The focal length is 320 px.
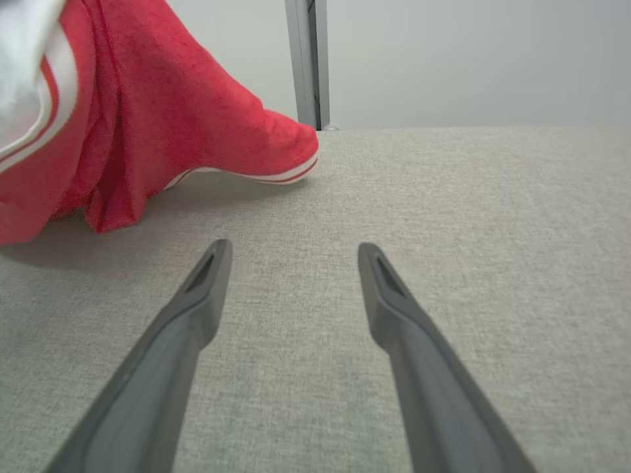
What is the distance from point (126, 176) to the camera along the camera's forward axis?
8.21 inches

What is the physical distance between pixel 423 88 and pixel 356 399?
57.8 cm

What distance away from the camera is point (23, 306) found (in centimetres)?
17.7

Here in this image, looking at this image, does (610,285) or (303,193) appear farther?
(303,193)

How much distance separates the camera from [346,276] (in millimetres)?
180

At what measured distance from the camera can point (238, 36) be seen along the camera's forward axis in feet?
1.827

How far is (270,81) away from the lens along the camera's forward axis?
602 millimetres

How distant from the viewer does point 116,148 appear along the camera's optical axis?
0.196 m

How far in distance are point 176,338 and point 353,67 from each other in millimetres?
603

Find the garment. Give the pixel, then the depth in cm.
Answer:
(142, 125), 18.9 cm

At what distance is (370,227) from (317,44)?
1.562 ft

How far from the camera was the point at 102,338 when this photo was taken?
0.158 m

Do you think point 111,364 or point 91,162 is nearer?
point 111,364

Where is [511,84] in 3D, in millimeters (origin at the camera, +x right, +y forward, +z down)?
(331, 548, -257)

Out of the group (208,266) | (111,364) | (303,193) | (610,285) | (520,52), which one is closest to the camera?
(208,266)

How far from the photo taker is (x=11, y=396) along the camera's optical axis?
139 mm

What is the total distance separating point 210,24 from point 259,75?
116 mm

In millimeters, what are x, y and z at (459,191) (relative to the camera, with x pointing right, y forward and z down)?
(103, 236, -33)
